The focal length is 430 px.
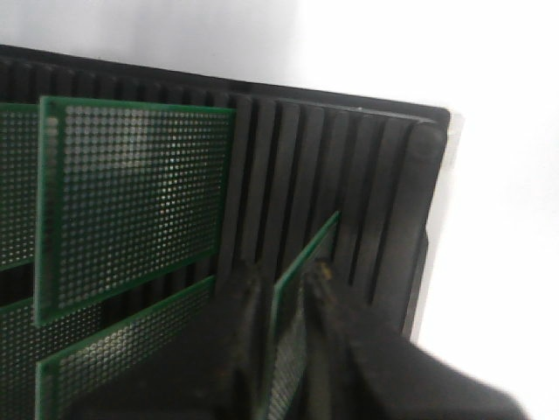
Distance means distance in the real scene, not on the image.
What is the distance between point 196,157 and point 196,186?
1.1 cm

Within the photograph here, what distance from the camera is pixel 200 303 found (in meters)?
0.178

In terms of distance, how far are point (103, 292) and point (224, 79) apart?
0.365 ft

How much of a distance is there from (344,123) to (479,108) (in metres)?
0.068

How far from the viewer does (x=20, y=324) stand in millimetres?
160

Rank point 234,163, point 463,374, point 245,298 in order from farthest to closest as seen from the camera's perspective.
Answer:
point 234,163 > point 245,298 > point 463,374

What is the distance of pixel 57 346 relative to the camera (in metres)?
0.174

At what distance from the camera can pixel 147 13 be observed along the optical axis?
207 mm

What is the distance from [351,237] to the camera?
0.169m

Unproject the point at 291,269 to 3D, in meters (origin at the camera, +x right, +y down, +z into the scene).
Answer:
(0.003, 0.022, 0.118)

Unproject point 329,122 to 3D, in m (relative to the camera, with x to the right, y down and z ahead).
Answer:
(0.019, -0.026, 0.164)

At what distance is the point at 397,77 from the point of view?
192 mm

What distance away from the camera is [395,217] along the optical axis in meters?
0.165

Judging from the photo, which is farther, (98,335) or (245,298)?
(98,335)

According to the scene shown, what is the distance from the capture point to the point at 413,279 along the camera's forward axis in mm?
175

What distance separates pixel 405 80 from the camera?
0.192 meters

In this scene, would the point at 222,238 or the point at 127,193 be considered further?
the point at 222,238

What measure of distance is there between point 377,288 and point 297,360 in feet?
0.157

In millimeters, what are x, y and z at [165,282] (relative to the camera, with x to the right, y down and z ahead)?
(-49, 39, 183)

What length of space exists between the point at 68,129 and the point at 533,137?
7.08 inches

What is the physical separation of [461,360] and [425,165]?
0.101 metres

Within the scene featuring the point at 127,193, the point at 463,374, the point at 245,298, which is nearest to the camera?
the point at 463,374

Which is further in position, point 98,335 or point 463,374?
point 98,335
